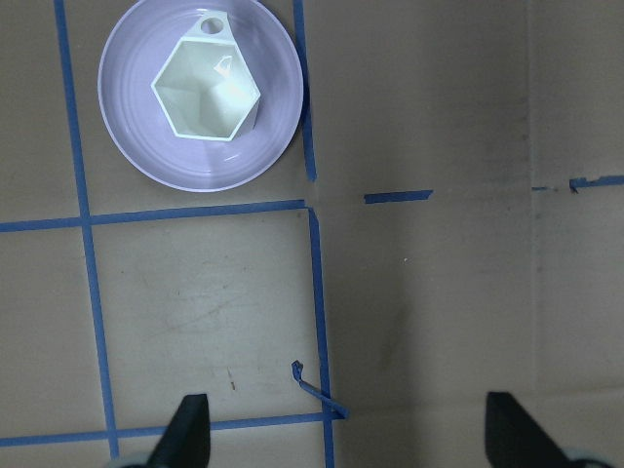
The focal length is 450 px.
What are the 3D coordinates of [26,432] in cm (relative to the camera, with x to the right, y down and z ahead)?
(-32.2, 22.2, 49.9)

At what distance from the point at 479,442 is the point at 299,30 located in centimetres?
49.5

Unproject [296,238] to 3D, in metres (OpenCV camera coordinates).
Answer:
(-0.021, 0.005, 0.484)

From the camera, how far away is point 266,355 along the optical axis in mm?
498

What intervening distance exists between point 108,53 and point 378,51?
0.879 ft

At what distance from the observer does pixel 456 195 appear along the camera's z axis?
484mm

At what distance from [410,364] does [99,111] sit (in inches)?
16.85

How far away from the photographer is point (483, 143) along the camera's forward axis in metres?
0.48

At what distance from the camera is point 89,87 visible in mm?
460

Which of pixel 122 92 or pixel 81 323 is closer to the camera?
pixel 122 92

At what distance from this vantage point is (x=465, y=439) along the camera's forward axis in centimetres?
51.7

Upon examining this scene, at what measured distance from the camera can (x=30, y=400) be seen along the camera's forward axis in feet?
1.62

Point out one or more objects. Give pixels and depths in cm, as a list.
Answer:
- cup (207, 90): 45.8 cm

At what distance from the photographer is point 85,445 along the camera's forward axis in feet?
1.65

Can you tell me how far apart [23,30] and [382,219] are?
413 mm

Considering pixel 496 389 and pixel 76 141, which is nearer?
pixel 76 141

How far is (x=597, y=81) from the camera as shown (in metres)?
0.48

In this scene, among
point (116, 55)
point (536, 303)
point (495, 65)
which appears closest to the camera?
point (116, 55)
